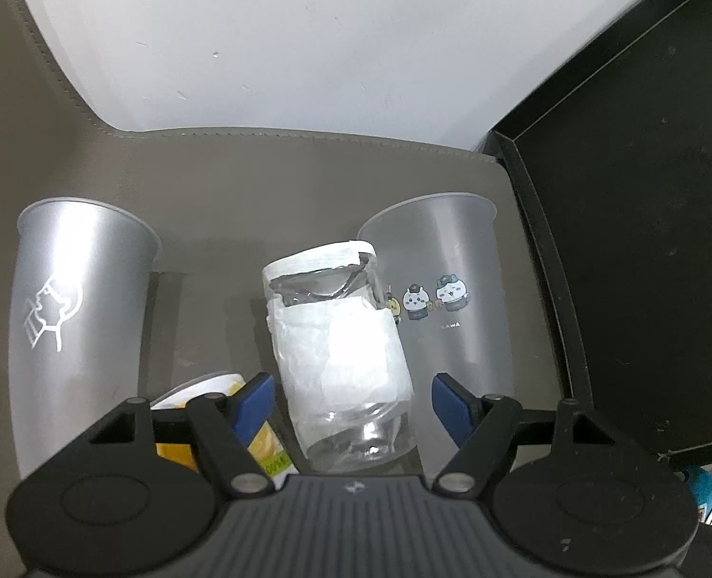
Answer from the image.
measured distance the frosted plastic cup @ (446,301) to the point at (466,25) ... 22.8 centimeters
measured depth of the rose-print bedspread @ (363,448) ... rose-print bedspread not found
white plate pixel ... not in this picture
